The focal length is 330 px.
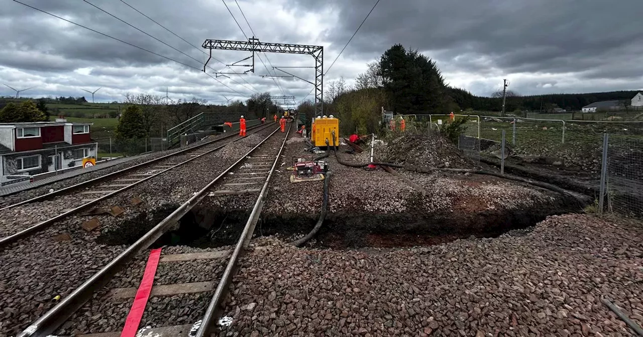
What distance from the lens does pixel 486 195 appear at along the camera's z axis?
873cm

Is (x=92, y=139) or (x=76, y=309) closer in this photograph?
(x=76, y=309)

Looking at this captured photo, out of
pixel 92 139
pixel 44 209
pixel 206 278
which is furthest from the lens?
pixel 92 139

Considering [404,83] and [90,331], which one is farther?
[404,83]

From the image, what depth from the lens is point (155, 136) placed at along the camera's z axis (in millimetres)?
44938

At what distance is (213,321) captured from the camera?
3377 mm

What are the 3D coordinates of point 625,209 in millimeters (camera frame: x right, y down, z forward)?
(6150, 838, 6621)

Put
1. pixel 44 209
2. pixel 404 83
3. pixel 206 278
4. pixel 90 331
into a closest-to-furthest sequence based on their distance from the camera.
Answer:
pixel 90 331, pixel 206 278, pixel 44 209, pixel 404 83

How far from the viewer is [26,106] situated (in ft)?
144

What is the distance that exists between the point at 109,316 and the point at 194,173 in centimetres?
791

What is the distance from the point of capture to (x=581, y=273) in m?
4.30

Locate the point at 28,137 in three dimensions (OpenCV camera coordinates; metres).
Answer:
(-28.67, -3.02, 32.03)

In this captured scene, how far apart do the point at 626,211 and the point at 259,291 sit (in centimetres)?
742

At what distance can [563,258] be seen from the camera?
4.79 metres

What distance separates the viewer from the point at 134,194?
8.59 m

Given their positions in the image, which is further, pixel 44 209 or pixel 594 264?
pixel 44 209

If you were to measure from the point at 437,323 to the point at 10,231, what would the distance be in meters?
7.19

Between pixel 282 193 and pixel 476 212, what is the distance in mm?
4885

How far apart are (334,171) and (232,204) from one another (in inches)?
172

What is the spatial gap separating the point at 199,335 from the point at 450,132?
14723 millimetres

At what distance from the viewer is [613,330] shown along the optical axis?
324 cm

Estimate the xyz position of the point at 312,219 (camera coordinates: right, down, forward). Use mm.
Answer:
(-204, 1184, 7605)

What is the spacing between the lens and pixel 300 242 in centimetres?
618
